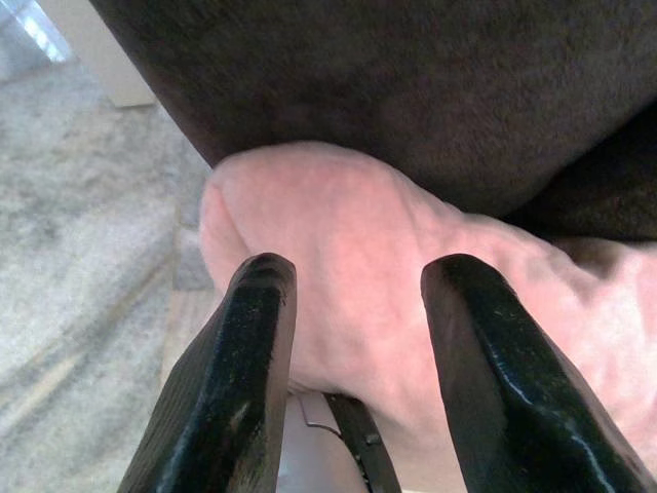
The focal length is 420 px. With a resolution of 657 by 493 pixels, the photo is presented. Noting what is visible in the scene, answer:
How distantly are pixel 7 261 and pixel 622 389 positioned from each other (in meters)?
0.597

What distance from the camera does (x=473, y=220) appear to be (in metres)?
0.212

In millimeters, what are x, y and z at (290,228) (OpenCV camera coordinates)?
(-18, -6, 179)

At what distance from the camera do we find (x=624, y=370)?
0.606 ft

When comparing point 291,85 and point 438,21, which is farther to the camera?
point 291,85

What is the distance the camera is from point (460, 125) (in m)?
0.177

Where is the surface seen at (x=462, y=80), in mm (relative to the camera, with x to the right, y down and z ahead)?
(48, -59, 150)

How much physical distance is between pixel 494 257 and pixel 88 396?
45.6 centimetres

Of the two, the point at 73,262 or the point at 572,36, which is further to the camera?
the point at 73,262

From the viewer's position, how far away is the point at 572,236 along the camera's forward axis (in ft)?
0.805

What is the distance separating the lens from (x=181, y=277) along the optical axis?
19.32 inches

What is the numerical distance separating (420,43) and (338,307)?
0.344ft

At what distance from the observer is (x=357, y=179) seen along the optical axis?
180mm

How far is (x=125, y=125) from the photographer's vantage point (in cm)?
53.8

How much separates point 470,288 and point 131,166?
53.6 centimetres

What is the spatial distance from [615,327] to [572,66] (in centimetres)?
11.8

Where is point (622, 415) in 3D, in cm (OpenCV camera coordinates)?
(13.4, 8.0, 18.8)

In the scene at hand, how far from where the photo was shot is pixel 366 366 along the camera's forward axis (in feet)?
0.607

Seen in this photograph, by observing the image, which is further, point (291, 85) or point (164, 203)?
point (164, 203)

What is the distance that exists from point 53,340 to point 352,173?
45.2cm

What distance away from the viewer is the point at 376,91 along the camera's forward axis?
0.158 meters

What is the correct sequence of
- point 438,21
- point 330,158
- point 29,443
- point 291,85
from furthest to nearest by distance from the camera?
point 29,443 → point 330,158 → point 291,85 → point 438,21

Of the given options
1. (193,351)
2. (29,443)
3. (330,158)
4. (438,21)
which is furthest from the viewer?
(29,443)
